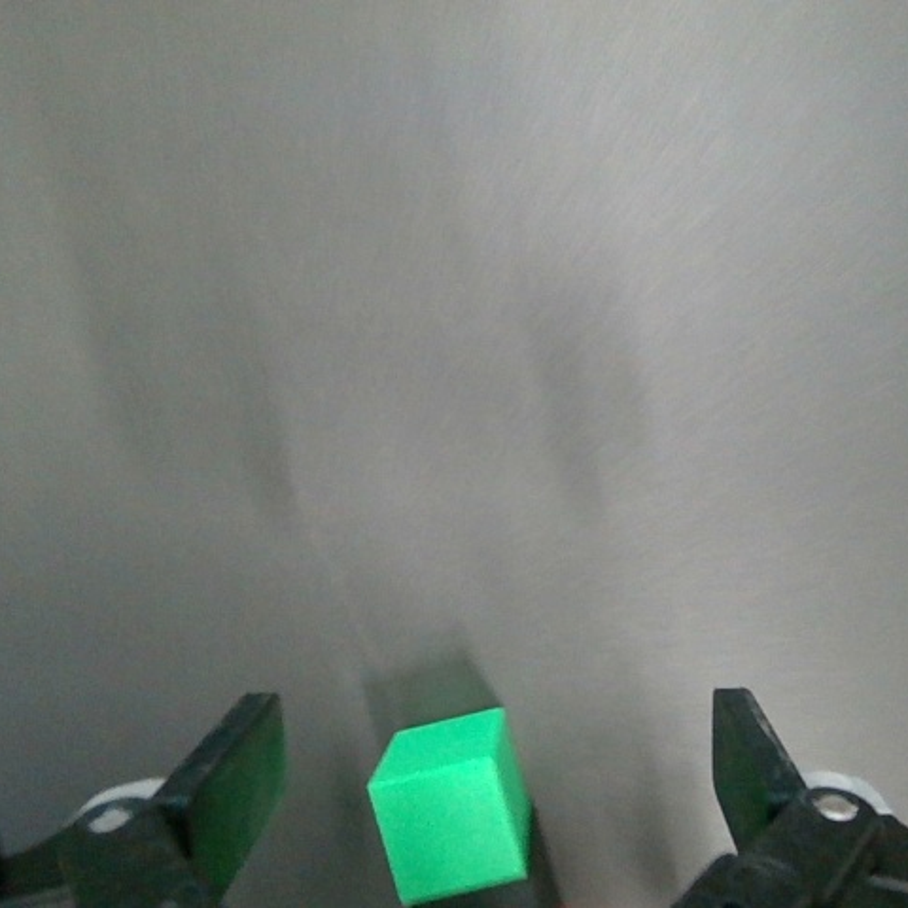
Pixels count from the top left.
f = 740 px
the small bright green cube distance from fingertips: 4 cm
